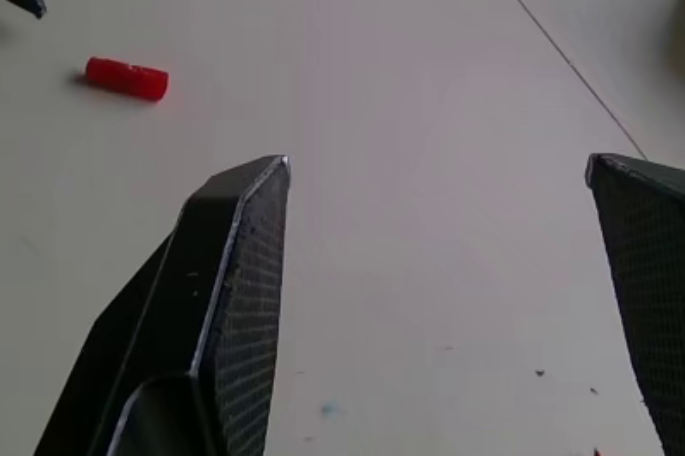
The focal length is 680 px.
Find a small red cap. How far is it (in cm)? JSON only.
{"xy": [145, 83], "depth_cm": 29.0}
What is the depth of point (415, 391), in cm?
23.7
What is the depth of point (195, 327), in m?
0.063
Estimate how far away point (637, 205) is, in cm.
8.6
